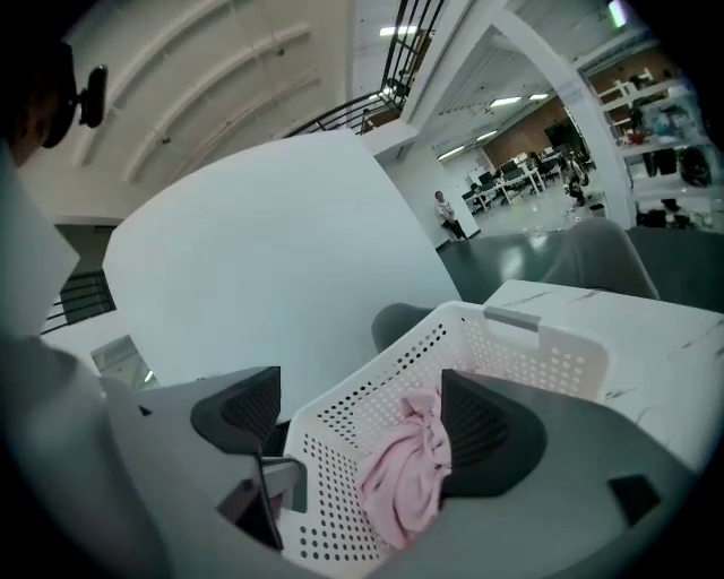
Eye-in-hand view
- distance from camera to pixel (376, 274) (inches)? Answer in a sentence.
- From the lens, pixel (376, 274) is about 54.7 in away.
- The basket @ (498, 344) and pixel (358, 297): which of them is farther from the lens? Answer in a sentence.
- Of the basket @ (498, 344) and pixel (358, 297), the one with the larger depth is pixel (358, 297).
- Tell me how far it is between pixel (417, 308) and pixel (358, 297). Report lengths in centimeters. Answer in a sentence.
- Taking depth into account, pixel (417, 308) and pixel (358, 297) are 58.9 cm apart.
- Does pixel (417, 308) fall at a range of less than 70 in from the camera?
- Yes
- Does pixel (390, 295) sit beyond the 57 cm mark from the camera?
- Yes
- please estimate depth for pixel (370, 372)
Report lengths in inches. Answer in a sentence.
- Pixel (370, 372) is at a depth of 10.7 in.
